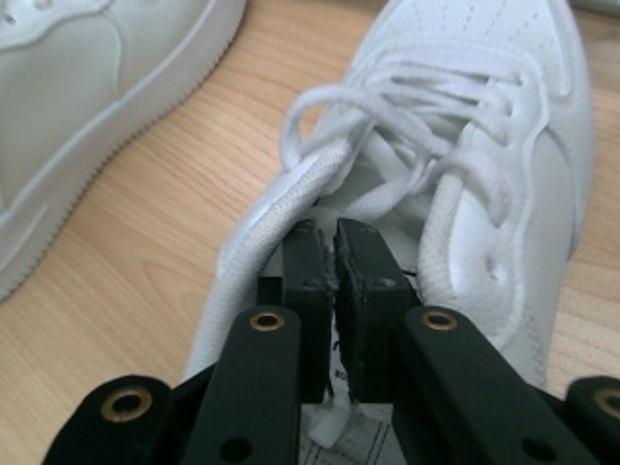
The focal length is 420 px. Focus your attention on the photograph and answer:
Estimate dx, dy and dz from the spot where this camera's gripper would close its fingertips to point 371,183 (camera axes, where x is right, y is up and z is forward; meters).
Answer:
(0.014, 0.021, 0.015)

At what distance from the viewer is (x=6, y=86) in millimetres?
181

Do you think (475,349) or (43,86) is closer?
(475,349)

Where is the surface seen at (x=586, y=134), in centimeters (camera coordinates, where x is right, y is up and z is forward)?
(8.8, 3.1, 13.8)

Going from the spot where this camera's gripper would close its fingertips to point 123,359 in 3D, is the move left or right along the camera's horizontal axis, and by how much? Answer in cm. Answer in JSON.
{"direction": "left", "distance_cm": 9.5}

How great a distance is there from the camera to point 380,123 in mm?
117

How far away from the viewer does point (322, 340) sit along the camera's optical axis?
7.9 cm

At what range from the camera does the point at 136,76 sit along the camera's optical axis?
0.226 metres

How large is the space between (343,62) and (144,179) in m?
0.133

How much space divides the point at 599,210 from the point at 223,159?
0.180 meters

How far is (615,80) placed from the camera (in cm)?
20.2

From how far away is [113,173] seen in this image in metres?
0.247

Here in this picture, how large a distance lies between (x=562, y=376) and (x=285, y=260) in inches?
5.18

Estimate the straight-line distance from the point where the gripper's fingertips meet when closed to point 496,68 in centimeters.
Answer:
7.8

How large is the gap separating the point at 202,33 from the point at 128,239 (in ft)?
0.414

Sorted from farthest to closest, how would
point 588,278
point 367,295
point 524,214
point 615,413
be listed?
point 588,278 → point 524,214 → point 367,295 → point 615,413

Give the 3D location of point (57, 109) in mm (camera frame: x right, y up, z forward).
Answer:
(-126, 61, 204)

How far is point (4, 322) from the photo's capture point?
0.732 feet

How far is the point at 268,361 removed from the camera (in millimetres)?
62

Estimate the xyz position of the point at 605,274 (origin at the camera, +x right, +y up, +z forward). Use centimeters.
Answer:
(11.7, -1.7, 17.1)

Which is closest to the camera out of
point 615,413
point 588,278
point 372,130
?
point 615,413

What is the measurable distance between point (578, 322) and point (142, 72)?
23.9cm

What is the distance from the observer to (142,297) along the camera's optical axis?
21.1 centimetres

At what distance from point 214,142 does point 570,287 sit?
18.8 centimetres

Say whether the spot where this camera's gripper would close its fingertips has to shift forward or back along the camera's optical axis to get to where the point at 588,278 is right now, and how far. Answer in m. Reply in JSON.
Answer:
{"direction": "forward", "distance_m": 0.059}

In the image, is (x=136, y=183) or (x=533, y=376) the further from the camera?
(x=136, y=183)

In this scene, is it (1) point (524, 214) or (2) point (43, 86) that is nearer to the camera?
(1) point (524, 214)
